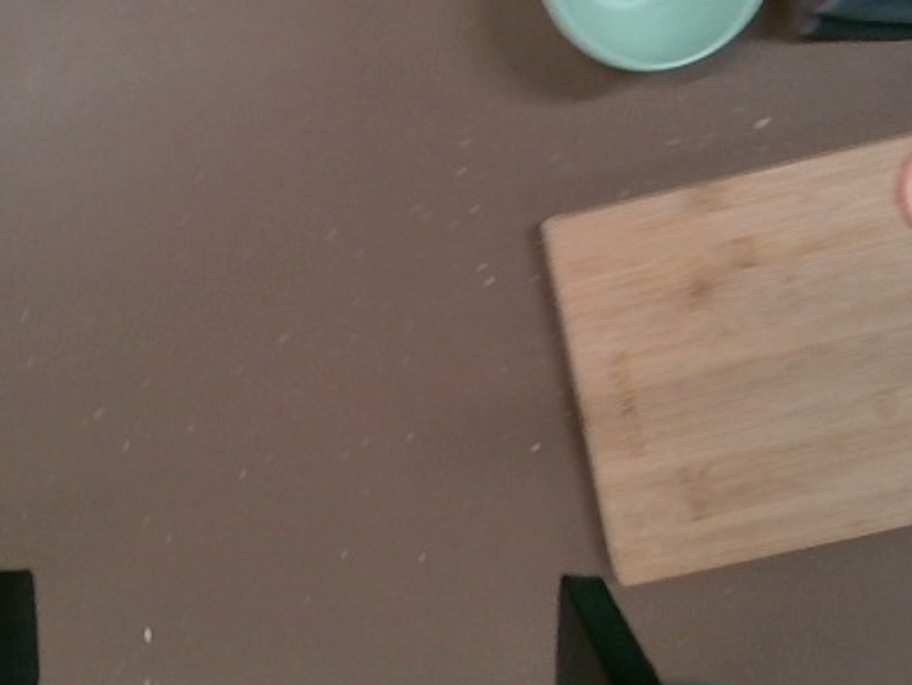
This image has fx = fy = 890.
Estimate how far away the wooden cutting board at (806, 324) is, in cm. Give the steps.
True size ~ 23.5 cm
Opposite edges: (773, 171), (853, 537)
Apparent size = sqrt((853 - 773)**2 + (537 - 171)**2) = 375 px
Distance from the camera = focal length * true size / apparent size = 890 * 23.5 / 375 = 55.8 cm
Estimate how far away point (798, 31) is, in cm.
51.5
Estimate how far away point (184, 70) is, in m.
0.527
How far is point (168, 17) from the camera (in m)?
0.522
